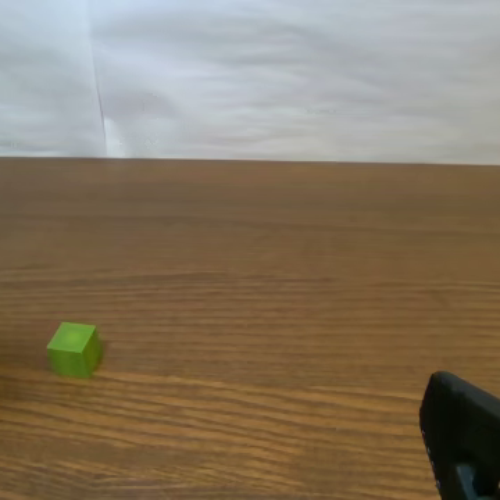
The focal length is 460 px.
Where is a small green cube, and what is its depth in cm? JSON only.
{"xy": [74, 346], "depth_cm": 31.5}
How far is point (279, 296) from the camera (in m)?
0.390
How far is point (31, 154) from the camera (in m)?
0.675
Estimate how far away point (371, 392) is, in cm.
30.1
